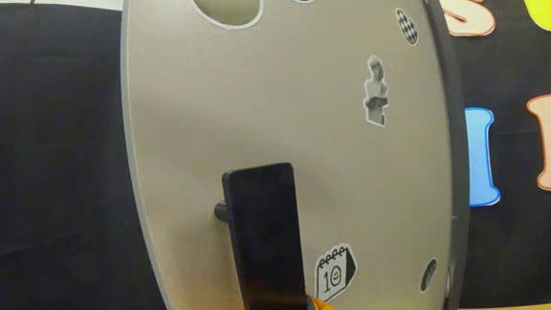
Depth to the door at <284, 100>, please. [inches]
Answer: 6.2 in
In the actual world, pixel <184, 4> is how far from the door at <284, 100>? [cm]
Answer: 7.6 cm
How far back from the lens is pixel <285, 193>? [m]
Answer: 0.117 m
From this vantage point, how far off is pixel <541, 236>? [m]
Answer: 0.591 m
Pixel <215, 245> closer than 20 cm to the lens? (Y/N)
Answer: Y
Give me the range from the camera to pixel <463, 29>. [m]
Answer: 0.688 m
